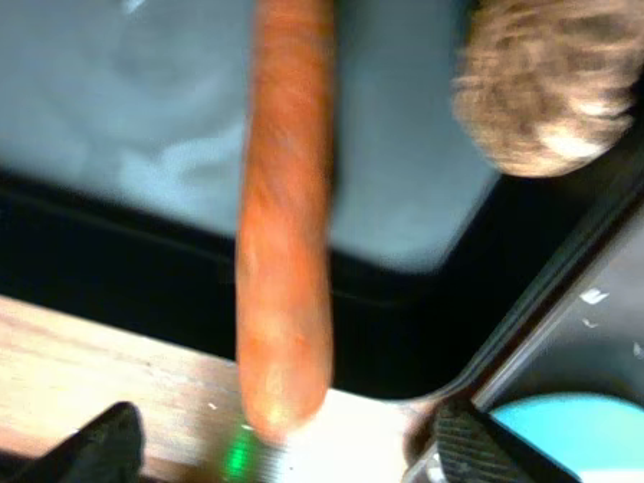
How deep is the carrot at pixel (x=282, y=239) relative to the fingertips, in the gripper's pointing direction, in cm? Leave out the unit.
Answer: 4.0
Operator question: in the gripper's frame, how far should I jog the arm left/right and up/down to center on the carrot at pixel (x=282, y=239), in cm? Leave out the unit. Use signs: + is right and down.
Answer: -0.1, -2.3
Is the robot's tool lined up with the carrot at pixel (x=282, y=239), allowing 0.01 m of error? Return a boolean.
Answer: false
